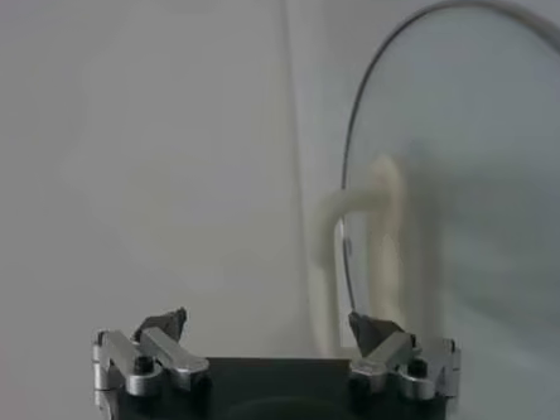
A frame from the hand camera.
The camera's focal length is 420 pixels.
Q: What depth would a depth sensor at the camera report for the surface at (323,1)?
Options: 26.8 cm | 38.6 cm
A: 38.6 cm
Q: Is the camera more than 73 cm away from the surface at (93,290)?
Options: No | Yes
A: No
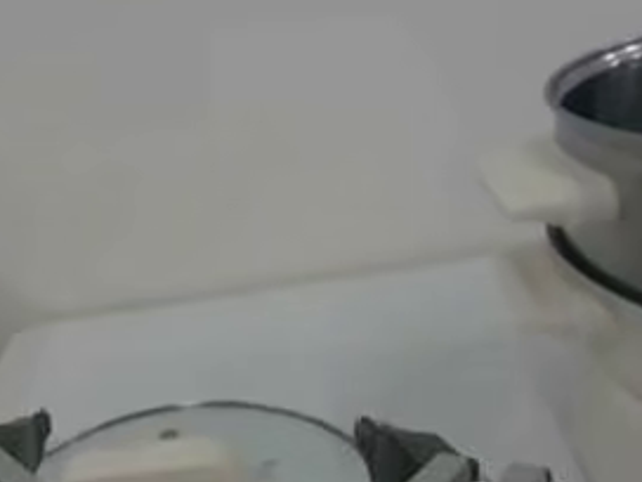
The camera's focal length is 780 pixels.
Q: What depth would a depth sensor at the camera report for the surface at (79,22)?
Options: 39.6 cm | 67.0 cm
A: 67.0 cm
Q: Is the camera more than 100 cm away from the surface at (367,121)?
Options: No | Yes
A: No
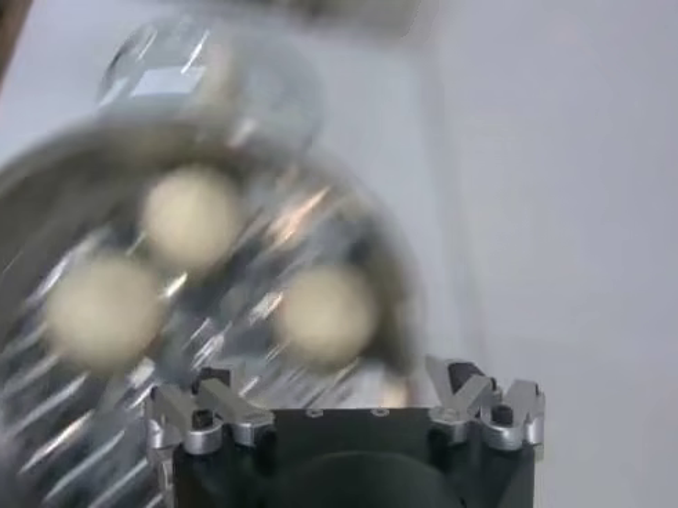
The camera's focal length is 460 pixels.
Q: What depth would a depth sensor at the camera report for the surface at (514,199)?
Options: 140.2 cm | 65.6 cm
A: 65.6 cm
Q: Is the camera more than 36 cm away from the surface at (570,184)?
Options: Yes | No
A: Yes
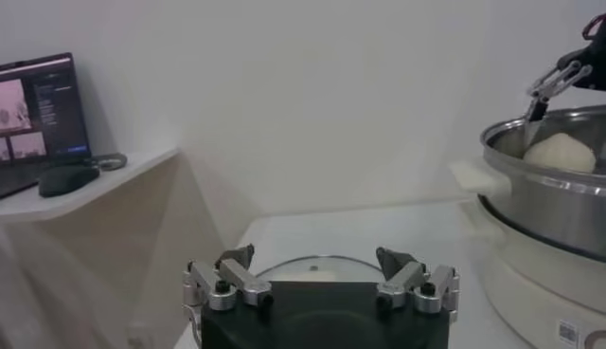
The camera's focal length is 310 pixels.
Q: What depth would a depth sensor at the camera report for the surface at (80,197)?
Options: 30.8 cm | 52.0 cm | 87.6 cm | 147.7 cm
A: 52.0 cm
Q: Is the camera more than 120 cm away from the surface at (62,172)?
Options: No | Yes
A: No
